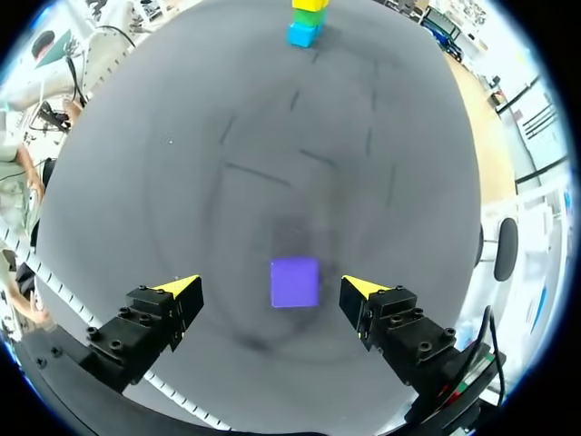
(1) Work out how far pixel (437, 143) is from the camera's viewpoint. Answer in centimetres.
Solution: around 16.6 cm
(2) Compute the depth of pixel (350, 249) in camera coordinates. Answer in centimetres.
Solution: around 14.6 cm
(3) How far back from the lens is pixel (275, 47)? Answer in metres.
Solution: around 0.185 m
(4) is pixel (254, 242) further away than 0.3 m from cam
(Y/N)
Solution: N
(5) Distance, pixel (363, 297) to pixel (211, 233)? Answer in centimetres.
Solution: around 11.8 cm
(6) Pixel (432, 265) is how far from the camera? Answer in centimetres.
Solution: around 14.3 cm
